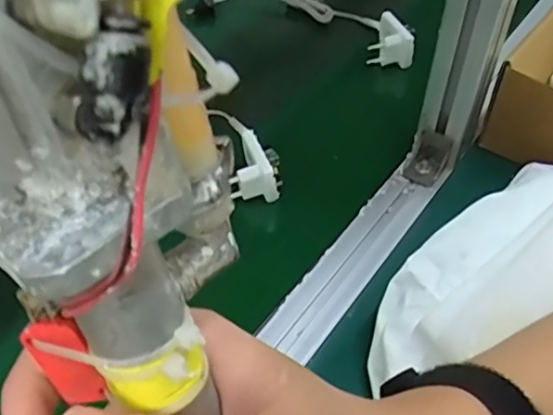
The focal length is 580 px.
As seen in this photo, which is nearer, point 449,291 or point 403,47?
point 449,291

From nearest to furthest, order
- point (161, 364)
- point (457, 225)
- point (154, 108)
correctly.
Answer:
point (154, 108)
point (161, 364)
point (457, 225)

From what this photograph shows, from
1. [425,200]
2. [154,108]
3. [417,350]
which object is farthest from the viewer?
[425,200]

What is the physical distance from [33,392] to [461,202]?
48.2 cm

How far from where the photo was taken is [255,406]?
170 mm

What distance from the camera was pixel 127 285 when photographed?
0.13 m

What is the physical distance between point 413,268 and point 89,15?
35.1cm

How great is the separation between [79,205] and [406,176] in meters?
0.43

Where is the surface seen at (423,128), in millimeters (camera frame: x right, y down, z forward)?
(128, -69, 511)

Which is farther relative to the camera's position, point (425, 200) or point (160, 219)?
point (425, 200)

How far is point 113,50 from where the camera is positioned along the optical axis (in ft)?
0.27

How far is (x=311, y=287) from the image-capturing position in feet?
1.47

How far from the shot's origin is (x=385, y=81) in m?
0.66

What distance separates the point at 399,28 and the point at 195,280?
55.1 cm

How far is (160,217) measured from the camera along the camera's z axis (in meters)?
0.12

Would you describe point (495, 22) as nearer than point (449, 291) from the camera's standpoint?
No

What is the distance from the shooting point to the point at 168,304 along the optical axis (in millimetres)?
142

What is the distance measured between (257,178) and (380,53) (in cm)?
24.5

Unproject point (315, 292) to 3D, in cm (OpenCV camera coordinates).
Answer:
(3.0, 6.5, 44.7)

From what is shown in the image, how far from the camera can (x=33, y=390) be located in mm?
164

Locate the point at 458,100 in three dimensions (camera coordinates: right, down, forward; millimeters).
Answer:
(150, -88, 485)

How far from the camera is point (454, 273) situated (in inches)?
15.36

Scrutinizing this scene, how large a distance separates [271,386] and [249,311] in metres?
0.73
